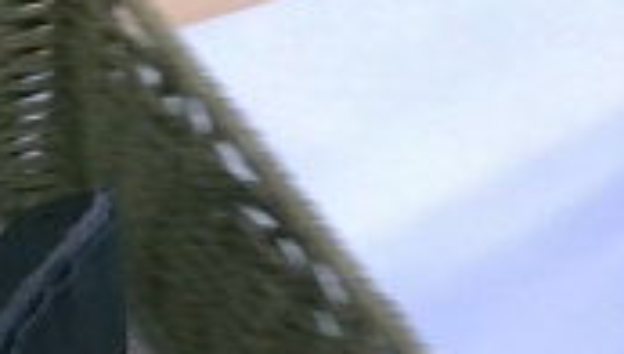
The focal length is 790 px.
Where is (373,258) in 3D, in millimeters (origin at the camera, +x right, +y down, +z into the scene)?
(24, 32, 304)

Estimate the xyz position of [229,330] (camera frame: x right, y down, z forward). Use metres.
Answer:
(-0.023, 0.043, 0.218)

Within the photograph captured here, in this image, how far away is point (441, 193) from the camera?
33.1 centimetres

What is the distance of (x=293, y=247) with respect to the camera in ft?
0.568

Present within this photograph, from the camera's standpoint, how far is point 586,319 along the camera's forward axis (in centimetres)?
30.4

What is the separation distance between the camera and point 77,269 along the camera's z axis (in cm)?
8.3

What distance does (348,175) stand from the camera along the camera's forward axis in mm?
327

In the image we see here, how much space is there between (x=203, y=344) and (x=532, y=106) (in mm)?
213

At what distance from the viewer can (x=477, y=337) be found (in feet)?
0.951

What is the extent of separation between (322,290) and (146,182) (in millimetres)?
76

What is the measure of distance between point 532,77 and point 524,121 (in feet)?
0.106

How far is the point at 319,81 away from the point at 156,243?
5.80 inches

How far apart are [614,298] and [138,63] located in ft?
0.707

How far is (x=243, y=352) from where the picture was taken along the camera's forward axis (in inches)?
8.51

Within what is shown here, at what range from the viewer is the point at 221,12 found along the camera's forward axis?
0.403m

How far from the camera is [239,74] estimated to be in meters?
0.351

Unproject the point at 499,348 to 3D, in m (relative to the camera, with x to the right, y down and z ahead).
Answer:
(0.070, 0.064, 0.289)

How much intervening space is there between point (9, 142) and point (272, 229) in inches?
4.52
